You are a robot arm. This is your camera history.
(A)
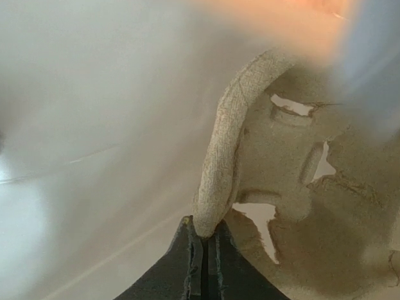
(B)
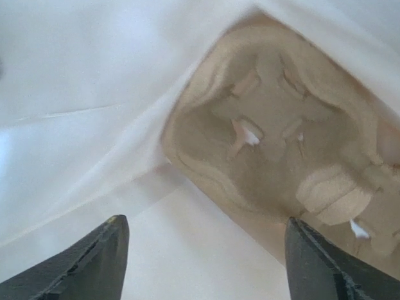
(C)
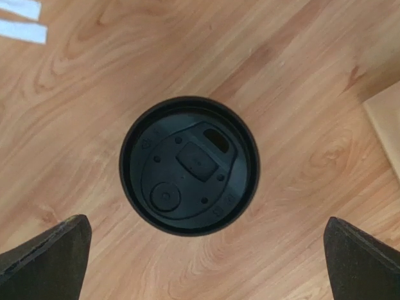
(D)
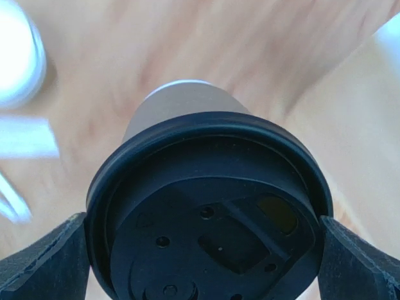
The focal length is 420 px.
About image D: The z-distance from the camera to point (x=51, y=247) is 0.109 m.
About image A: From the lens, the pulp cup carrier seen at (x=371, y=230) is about 0.163 m away.
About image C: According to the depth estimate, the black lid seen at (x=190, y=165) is 0.257 m from the camera.
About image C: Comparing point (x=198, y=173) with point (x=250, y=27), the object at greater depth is point (x=250, y=27).
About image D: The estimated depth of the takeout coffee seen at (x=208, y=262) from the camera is 0.133 m.
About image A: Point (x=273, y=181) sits 0.160 m from the camera.
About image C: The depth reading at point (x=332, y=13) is 0.339 m.
